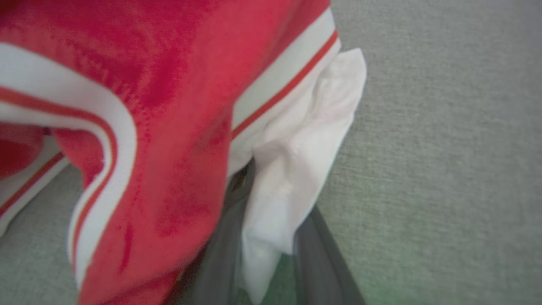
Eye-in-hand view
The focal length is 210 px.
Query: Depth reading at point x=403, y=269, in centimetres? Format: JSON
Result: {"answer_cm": 7.7}
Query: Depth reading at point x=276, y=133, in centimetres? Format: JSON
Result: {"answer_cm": 8.7}
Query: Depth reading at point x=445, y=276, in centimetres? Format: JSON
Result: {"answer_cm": 7.4}
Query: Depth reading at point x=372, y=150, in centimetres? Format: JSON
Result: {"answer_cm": 9.4}
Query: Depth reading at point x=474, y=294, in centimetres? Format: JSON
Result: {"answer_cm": 7.1}
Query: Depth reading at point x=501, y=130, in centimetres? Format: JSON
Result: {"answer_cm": 9.3}
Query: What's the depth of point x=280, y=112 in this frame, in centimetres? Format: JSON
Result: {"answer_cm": 8.9}
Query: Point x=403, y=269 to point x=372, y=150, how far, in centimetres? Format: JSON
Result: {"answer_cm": 4.9}
